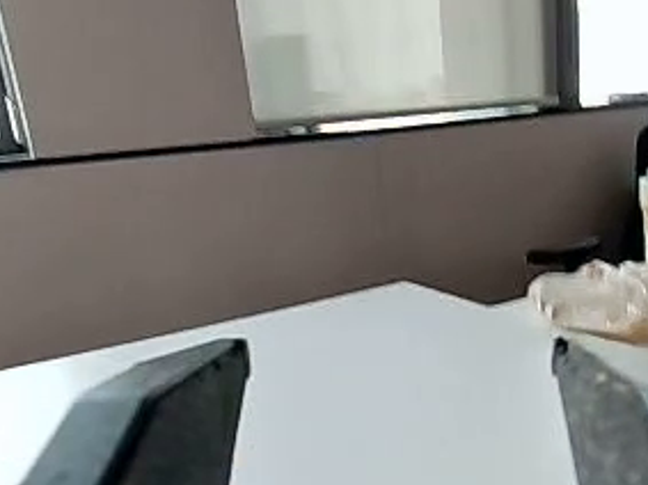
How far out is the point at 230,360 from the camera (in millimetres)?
98

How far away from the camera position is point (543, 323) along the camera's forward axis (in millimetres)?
729

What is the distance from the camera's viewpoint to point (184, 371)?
0.280 ft

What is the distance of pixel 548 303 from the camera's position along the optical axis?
74.2 cm

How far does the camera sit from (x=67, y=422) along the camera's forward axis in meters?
0.075
